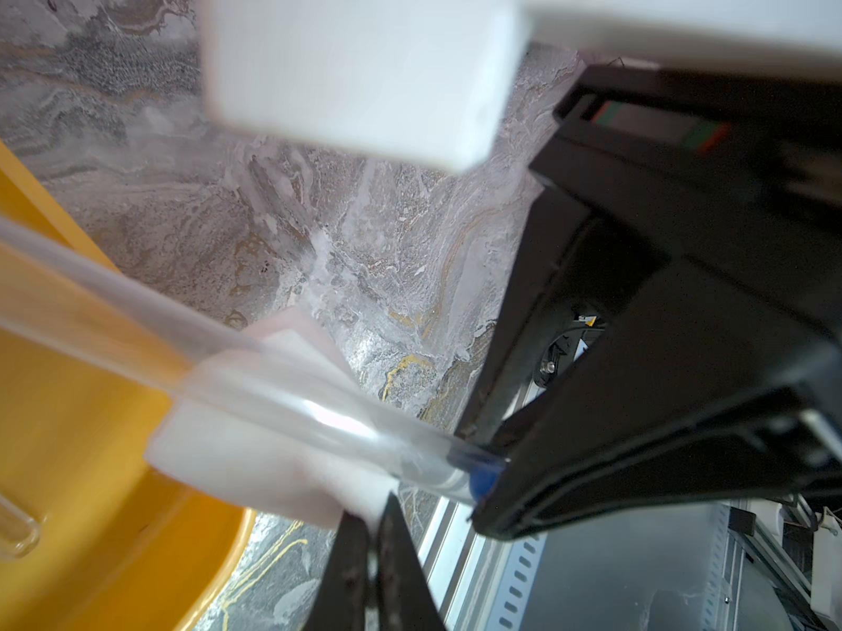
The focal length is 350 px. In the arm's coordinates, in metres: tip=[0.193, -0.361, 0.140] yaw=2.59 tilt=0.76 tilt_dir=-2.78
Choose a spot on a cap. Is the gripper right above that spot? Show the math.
Cap: at (481, 480)
Going straight down, the gripper lands at: (264, 425)
Offset right in the image: about 0.027 m
Offset up in the image: about 0.006 m (as if seen from straight overhead; perspective puts the point's pixel below the landing spot)
Image right, in the arm's axes = (cos(yaw), sin(yaw)) = (cos(2.59), sin(2.59)) = (-0.852, 0.524)
Image up, in the arm's axes = (-sin(yaw), cos(yaw)) = (-0.524, -0.852)
Move = offset right * image right + offset up * image up = 0.027 * (-0.852, 0.524) + 0.006 * (-0.524, -0.852) = (-0.026, 0.009) m
New position = tip + move = (0.193, -0.361) + (-0.026, 0.009) = (0.167, -0.352) m
Distance to move = sqrt((-0.026)^2 + 0.009^2) = 0.028 m
Lined up (within 0.02 m)? 0.028 >= 0.02, so no
